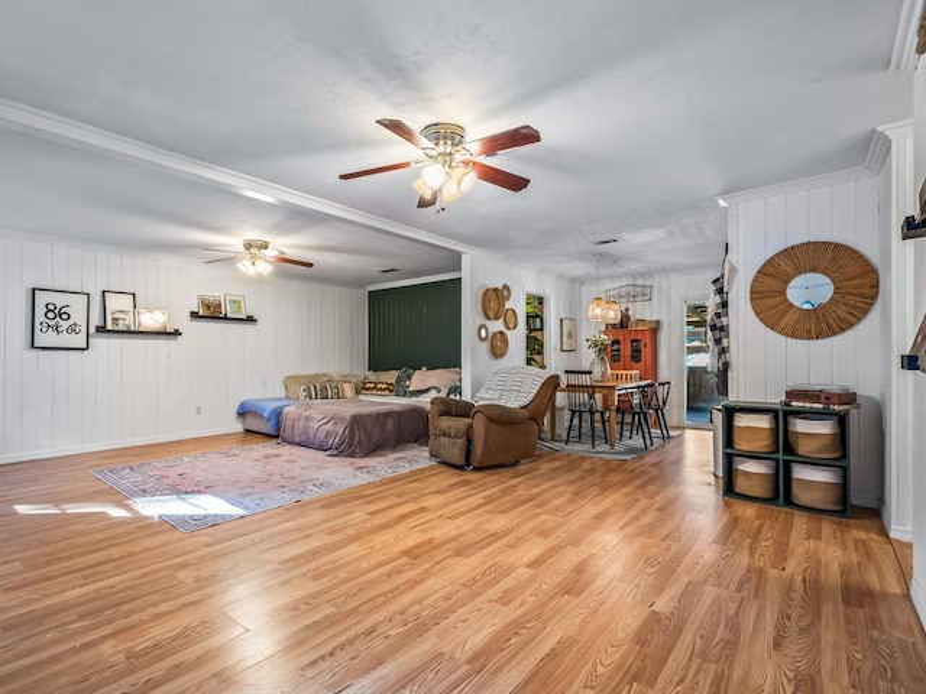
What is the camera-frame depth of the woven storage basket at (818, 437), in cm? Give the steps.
Edges: (787, 437), (842, 437)
Physical size parallel to the image plane ≈ 37.7 cm
Size in pixels = 842 − 787 = 55 px
Focal length ≈ 470 px
Distance from the camera = focal length × physical size ÷ size in pixels = 470 × 37.7 ÷ 55 = 322.2 cm
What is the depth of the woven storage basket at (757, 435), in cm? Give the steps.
Edges: (731, 432), (776, 432)
Physical size parallel to the image plane ≈ 33.1 cm
Size in pixels = 776 − 731 = 45 px
Distance from the camera = focal length × physical size ÷ size in pixels = 470 × 33.1 ÷ 45 = 345.7 cm
